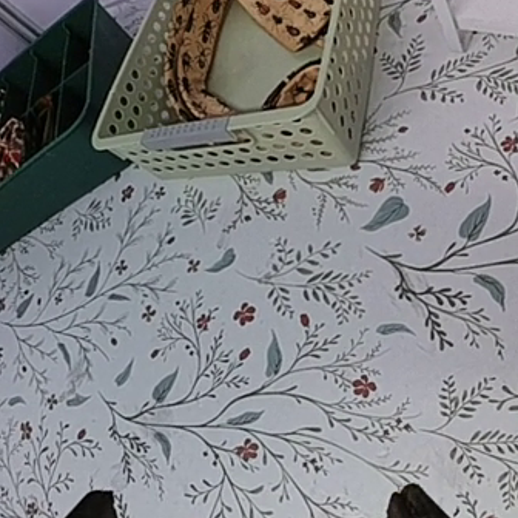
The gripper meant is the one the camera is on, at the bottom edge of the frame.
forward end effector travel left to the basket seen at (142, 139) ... 0.311 meters.
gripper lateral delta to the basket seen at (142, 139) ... Left 0.076 meters.
